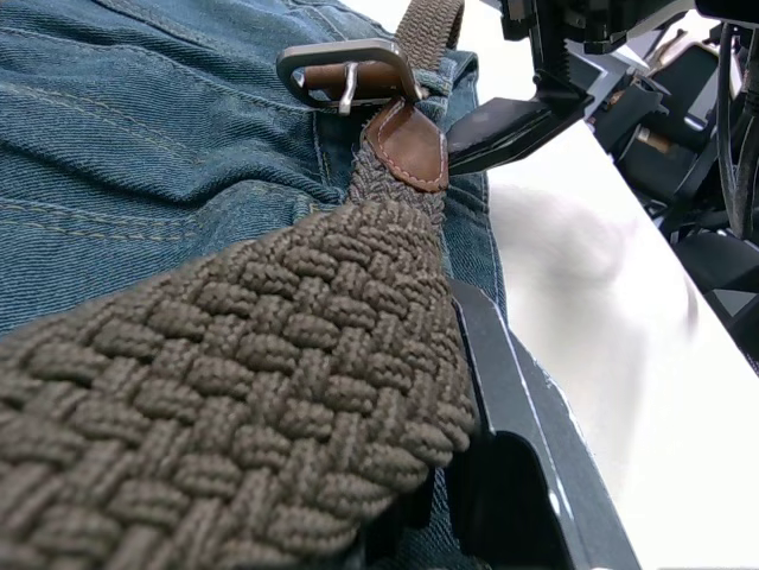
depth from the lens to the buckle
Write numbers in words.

five inches

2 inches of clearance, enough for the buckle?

yes

